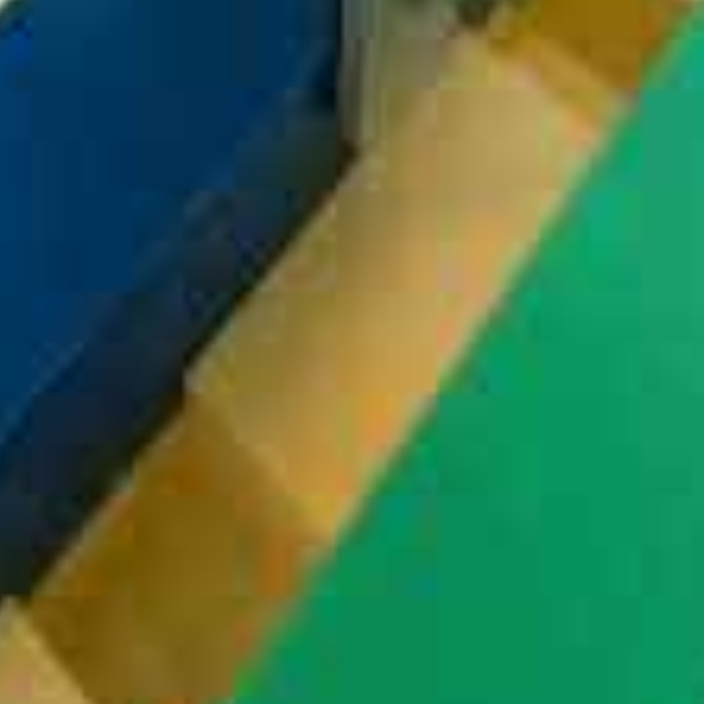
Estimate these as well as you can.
How much more depth does the point at (x=301, y=542) have than the point at (x=466, y=631)? Answer: 3.8 centimetres
how far behind the point at (x=599, y=244), depth-wise, is the point at (x=593, y=9)? Answer: 7.1 centimetres
nearer the camera? the point at (x=643, y=529) or the point at (x=294, y=529) Answer: the point at (x=643, y=529)
How far is the point at (x=218, y=193) from me, looking through this camera? Answer: 13.1 centimetres
